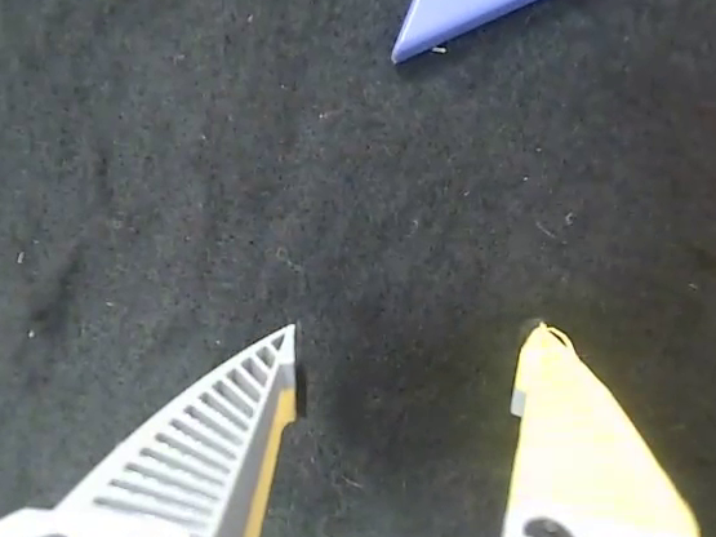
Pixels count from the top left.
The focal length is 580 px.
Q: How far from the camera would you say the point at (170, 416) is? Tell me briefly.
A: That's 98 millimeters.
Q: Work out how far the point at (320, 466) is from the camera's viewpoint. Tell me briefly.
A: Roughly 143 millimeters.
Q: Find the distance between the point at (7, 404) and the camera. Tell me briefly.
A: The point at (7, 404) sits about 148 millimeters away.
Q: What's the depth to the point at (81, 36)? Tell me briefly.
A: 150 millimeters.
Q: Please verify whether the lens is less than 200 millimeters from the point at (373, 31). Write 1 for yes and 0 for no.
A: 1
